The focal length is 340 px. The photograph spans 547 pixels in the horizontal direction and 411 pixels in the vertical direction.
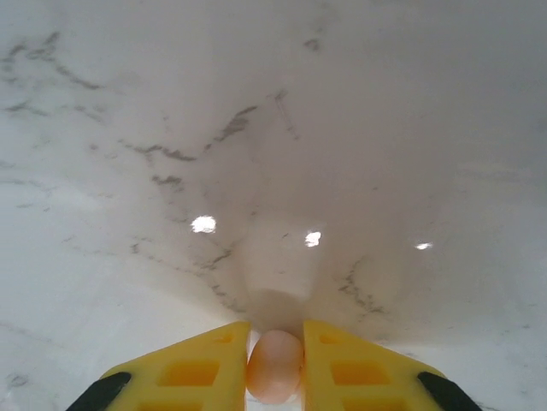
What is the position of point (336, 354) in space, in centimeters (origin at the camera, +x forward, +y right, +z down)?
(7.2, 1.3, 3.1)

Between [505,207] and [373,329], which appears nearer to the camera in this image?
[505,207]

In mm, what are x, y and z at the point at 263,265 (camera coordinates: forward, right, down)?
(84, -2, 14)

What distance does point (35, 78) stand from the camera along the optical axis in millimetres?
68

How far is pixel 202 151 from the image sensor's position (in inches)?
2.77

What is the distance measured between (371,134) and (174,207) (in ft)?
0.153

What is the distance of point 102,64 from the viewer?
64 mm

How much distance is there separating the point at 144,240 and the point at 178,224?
0.47 inches

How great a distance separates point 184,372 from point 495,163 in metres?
0.074

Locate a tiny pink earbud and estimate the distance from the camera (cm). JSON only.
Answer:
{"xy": [275, 368], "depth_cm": 8.8}

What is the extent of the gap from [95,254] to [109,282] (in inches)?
0.40

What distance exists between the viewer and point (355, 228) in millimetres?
73

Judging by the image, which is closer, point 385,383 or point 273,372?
point 385,383

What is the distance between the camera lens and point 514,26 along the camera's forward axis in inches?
1.97

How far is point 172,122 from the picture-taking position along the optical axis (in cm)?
6.8

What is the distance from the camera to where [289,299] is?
0.088 metres

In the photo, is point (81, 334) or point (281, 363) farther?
point (81, 334)

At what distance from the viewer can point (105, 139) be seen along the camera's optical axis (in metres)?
0.073
